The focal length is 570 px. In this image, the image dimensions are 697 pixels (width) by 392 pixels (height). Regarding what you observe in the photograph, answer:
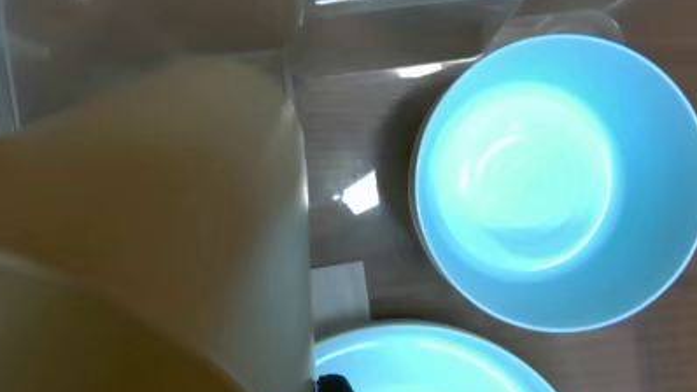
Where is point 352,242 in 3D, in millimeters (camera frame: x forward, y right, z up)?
(300, 2, -24)

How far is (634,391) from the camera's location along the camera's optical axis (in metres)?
0.316

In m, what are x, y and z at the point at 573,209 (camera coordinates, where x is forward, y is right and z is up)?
(0.271, 0.104, -0.006)

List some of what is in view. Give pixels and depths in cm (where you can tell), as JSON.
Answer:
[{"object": "cream cup", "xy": [48, 282]}, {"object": "bowl", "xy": [563, 179], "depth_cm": 27.0}]

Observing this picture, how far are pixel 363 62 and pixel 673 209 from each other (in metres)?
0.154

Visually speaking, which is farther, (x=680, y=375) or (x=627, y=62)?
(x=680, y=375)

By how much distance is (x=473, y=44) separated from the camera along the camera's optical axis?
0.937 feet

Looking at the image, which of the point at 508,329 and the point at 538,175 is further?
the point at 508,329

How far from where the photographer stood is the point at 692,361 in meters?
0.318

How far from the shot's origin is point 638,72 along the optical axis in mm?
240

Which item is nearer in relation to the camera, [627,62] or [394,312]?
[627,62]

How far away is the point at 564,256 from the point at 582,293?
0.022 metres

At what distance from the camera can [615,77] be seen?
247 millimetres

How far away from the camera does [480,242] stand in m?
0.271

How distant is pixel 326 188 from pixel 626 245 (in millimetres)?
142

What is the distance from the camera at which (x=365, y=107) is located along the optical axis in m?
0.298

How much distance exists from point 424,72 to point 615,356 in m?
0.184

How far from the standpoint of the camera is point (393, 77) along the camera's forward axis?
0.299 m
